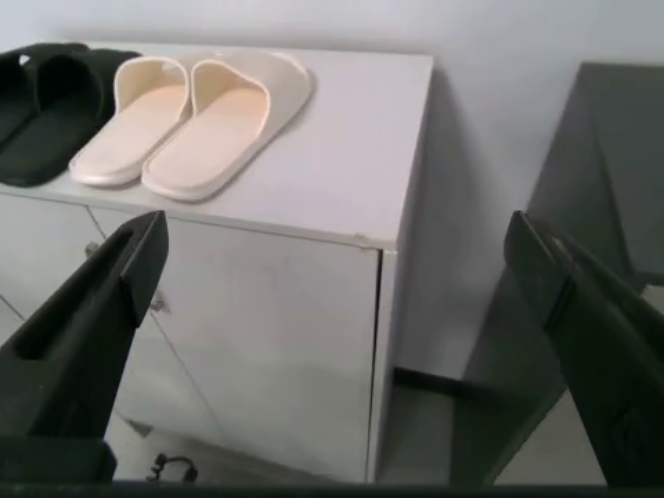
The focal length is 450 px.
[INFO] lens-to-point at (x=596, y=302) distance: 0.09m.
[INFO] larger camera distance the point at (x=32, y=170) or the point at (x=87, y=293): The point at (x=32, y=170).
[INFO] camera-to-point at (x=417, y=417) distance: 1.09m.
[INFO] the point at (x=584, y=385) z-depth: 0.09m.
[INFO] front-most of the point at (x=414, y=439), the point at (x=558, y=32): The point at (x=558, y=32).
